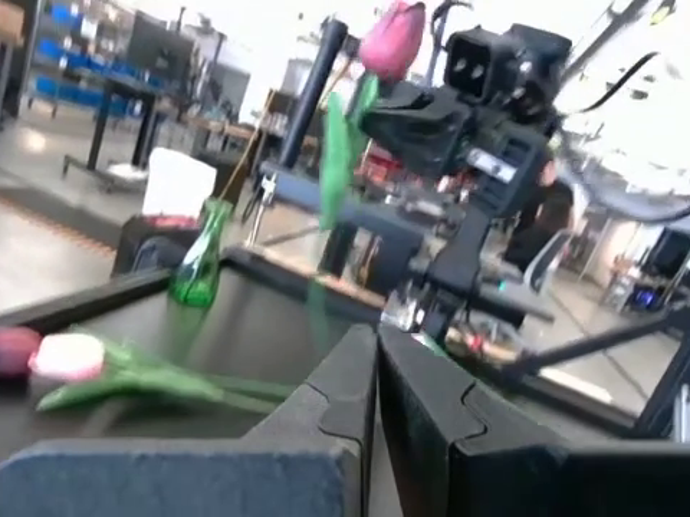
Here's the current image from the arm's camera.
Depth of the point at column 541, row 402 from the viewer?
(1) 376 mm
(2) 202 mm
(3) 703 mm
(3) 703 mm
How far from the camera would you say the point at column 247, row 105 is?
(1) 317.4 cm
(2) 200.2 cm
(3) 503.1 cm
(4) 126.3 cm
(3) 503.1 cm
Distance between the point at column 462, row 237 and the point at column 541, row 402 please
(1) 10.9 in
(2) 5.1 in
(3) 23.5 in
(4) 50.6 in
(1) 10.9 in
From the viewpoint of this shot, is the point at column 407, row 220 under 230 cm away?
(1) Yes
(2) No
(1) Yes
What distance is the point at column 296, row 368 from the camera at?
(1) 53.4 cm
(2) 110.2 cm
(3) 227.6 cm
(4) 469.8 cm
(1) 53.4 cm
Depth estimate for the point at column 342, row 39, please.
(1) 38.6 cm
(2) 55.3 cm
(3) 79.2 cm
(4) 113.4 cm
(4) 113.4 cm
